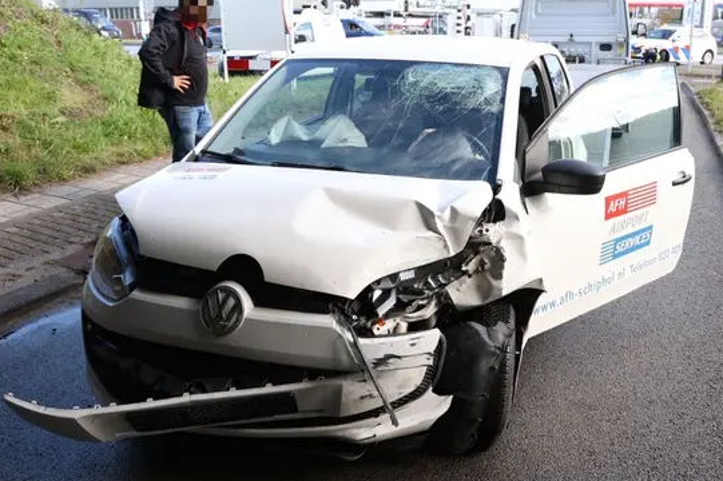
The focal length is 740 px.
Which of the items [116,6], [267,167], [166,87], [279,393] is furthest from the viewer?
[116,6]

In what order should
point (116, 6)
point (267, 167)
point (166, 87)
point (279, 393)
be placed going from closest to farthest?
point (279, 393), point (267, 167), point (166, 87), point (116, 6)

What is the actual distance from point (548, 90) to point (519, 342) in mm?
1803

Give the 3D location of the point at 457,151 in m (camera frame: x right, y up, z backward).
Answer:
(0.46, 0.42, -3.53)

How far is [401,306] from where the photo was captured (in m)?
2.81

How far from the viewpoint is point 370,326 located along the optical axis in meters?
2.73

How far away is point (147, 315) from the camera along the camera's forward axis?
288cm

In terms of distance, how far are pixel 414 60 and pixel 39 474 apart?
270 centimetres

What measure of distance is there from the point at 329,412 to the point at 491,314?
33.0 inches

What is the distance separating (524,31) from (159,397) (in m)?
14.5

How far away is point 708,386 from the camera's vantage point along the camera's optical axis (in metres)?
3.94

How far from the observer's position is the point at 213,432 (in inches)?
113

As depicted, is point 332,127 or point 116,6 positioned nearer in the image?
point 332,127

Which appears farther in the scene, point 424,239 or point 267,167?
point 267,167

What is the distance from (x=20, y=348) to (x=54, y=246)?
5.63ft

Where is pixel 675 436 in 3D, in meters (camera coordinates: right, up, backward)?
(1.49, -0.93, -3.47)

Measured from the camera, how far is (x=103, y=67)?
1136cm

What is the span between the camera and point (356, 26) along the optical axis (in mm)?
32525

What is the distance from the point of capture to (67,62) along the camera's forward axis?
10757mm

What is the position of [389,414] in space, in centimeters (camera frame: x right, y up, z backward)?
(10, -64, -274)

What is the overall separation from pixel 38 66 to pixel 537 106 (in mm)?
8012

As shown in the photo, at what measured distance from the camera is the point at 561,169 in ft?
10.6

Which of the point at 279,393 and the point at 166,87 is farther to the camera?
the point at 166,87
